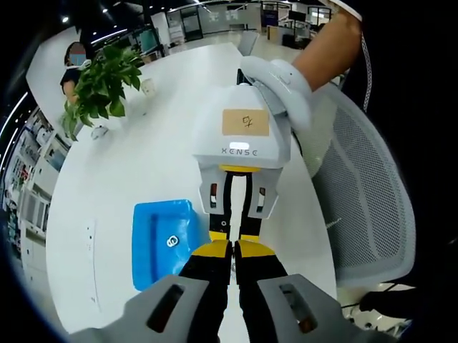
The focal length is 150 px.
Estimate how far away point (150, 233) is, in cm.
25.9
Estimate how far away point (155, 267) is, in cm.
22.4
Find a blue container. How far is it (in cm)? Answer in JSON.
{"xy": [167, 232], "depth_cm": 26.2}
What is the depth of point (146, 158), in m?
0.372
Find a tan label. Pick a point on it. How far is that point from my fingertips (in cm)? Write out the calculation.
Where the fingertips would meet: pixel (236, 242), depth ~ 11.6 cm
Tan label: pixel (239, 121), depth ~ 8.0 cm
Ahead = object depth - fingertip depth = 8.0 - 11.6 = -3.6 cm
Right of the fingertips ~ 0.0 cm
Down from the fingertips ~ -8.6 cm
Total distance = sqrt(ahead**2 + right**2 + down**2) = sqrt((-3.6)**2 + 0.0**2 + (-8.6)**2) = 9.3 cm
